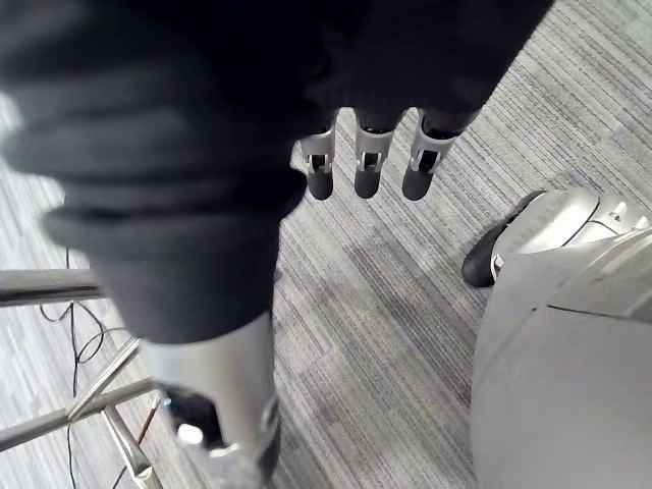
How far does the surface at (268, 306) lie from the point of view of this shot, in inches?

4.4 in

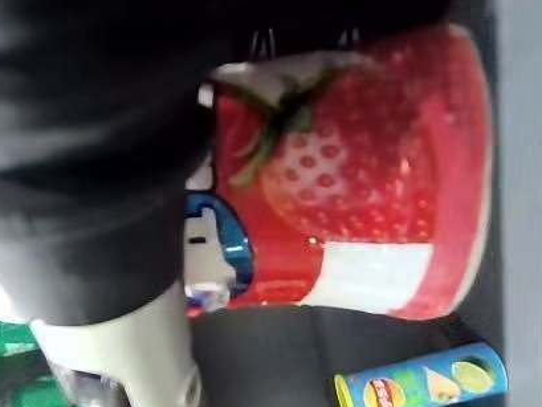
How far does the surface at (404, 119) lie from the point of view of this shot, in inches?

3.4 in

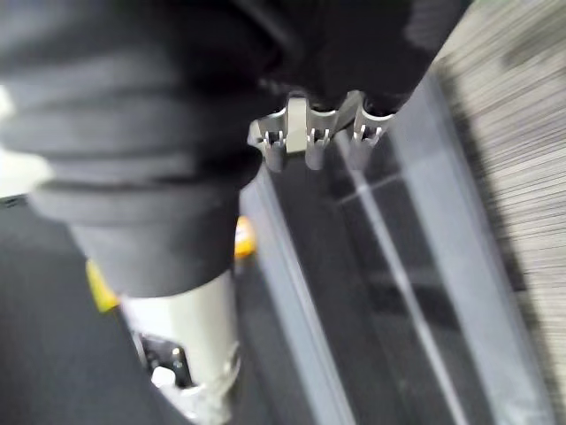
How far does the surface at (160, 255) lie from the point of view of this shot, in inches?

2.7 in

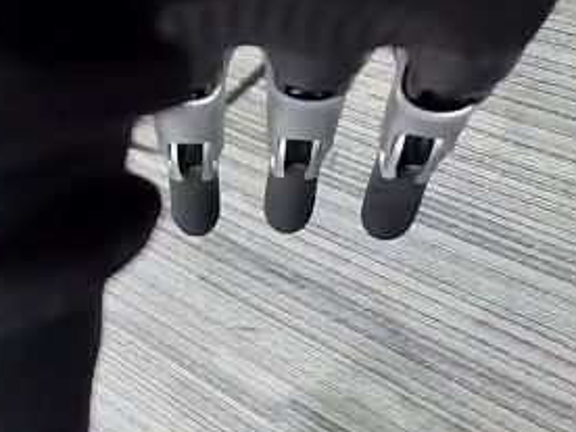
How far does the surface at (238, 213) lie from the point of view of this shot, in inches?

27.2 in

